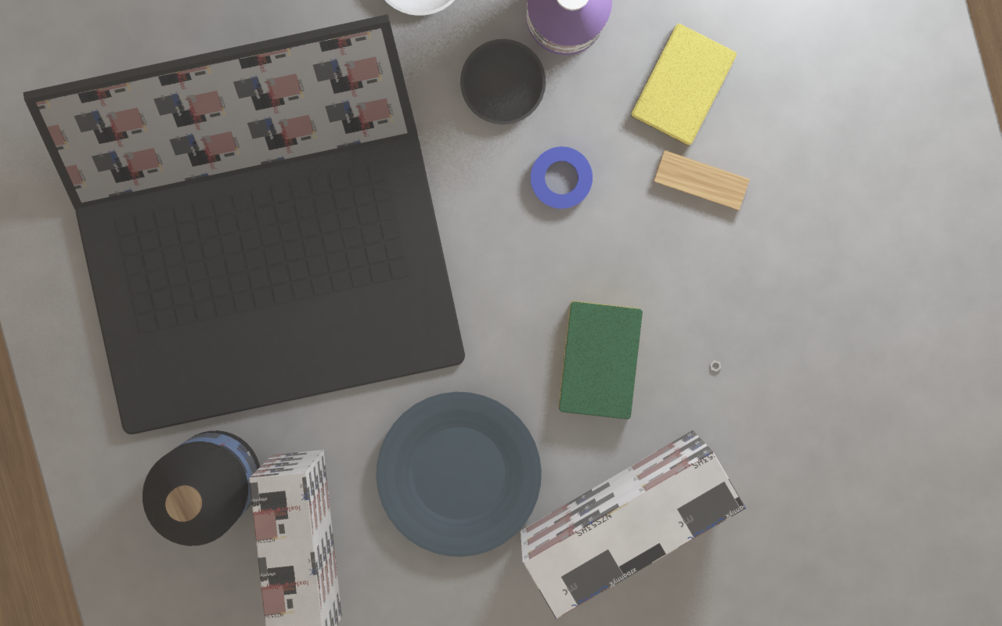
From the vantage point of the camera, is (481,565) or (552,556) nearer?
(552,556)

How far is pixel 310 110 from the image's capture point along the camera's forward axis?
2932mm

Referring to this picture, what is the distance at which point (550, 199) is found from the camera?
3.002m

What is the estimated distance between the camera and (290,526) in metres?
2.748

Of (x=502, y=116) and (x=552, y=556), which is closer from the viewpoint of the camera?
(x=552, y=556)

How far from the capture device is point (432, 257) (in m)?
3.010

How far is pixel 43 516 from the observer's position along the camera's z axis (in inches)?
154.78

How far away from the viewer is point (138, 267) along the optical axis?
3009 millimetres

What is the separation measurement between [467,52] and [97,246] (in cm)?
40.0

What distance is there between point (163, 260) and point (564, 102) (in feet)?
1.354

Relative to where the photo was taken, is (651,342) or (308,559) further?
(651,342)

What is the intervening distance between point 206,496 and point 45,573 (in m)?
1.238

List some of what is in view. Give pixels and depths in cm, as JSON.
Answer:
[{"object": "plate", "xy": [459, 474], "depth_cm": 302.4}, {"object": "bottle", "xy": [200, 487], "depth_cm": 274.4}]

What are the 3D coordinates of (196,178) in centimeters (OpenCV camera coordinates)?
(-28.9, -12.8, 299.9)

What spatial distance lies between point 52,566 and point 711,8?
4.387 ft

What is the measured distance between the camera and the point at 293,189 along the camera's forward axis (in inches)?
118.41

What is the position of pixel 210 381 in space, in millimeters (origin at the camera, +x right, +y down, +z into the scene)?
(-277, 65, 3013)

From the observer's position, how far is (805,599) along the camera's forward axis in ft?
9.945
